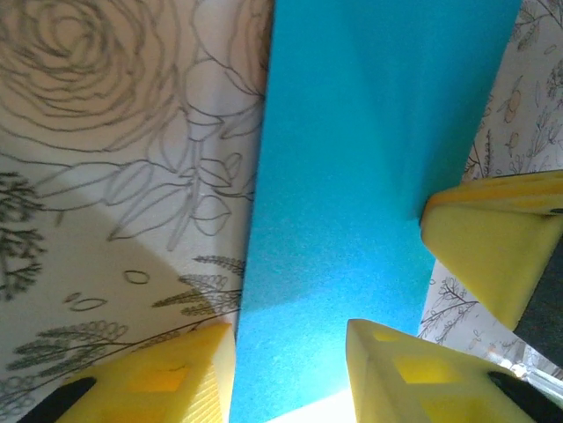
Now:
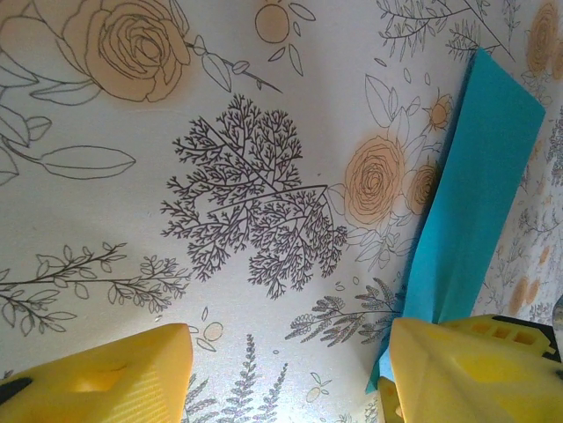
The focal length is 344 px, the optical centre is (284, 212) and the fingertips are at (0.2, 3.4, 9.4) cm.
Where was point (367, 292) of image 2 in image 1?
[190, 287]
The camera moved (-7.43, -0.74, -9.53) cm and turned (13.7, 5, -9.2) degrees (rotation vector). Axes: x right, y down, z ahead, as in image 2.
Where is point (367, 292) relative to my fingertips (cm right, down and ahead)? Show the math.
Match in image 1: (190, 287)
Lens distortion: small
Corrected for the turn = (190, 287) rotated by (-13.7, -5, 9.2) degrees = (128, 362)
Parallax in x = 128 − 367 = -239 px
Pixels from centre = 128 − 284 = -156 px
Depth = (focal length × move right − pixels from centre × move ahead) ÷ parallax = (344 × (-7.43) − (-156) × (-9.53)) ÷ (-239) = (-2555.92 − 1486.68) ÷ (-239) = -4042.6 ÷ (-239) = 16.9 cm
Right of the camera = (x − centre x) × depth ÷ focal length = (367 − 284) × 16.9 ÷ 344 = 4.1 cm
Down from the camera = (y − centre y) × depth ÷ focal length = (292 − 212) × 16.9 ÷ 344 = 3.9 cm
From the fingertips = (right, down, depth) − fingertips = (4.1, 3.9, 16.9) − (0.2, 3.4, 9.4) = (3.9, 0.5, 7.5) cm
Would the fingertips close on that exact spot? no
